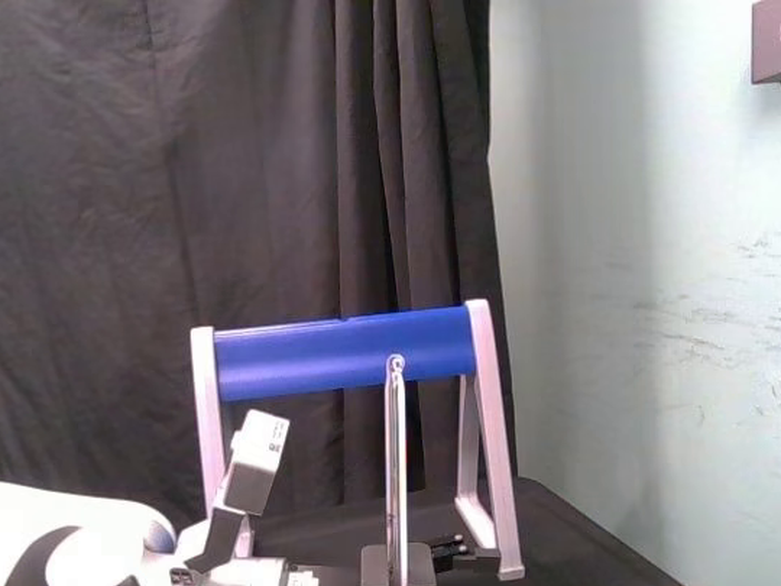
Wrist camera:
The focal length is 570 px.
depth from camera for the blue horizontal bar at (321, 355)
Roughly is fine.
It's about 0.57 metres away.
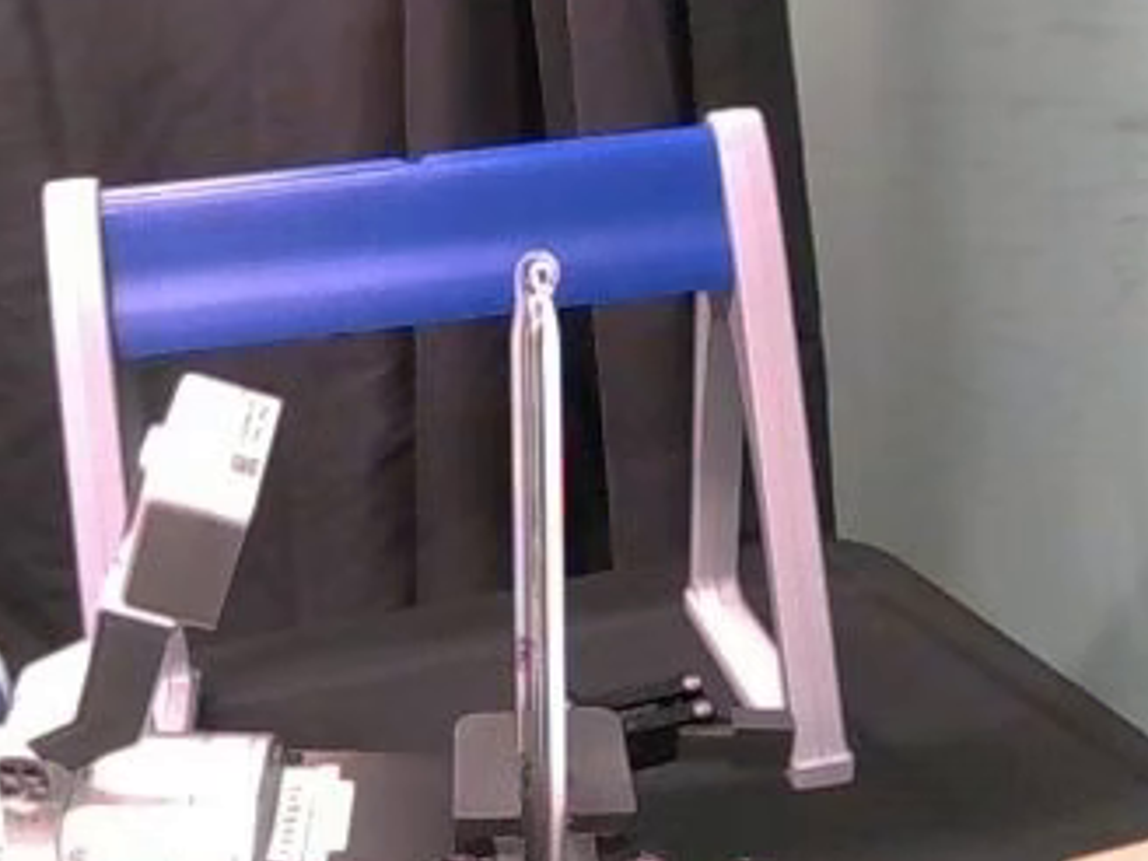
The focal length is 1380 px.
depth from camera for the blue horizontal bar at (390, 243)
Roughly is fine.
It's about 0.57 metres away.
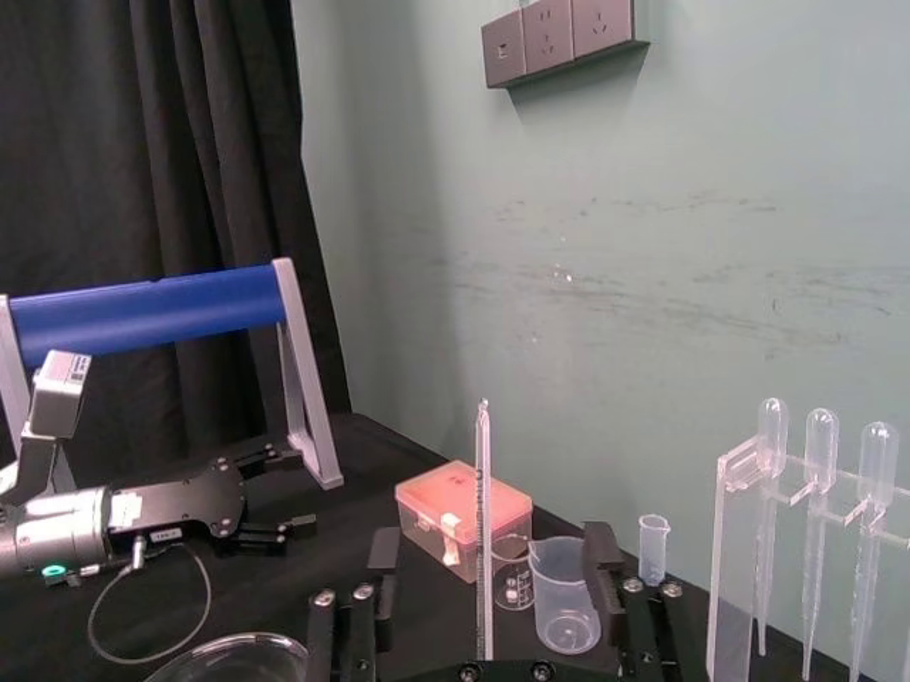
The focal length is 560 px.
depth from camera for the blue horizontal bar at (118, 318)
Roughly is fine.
It's about 0.58 metres away.
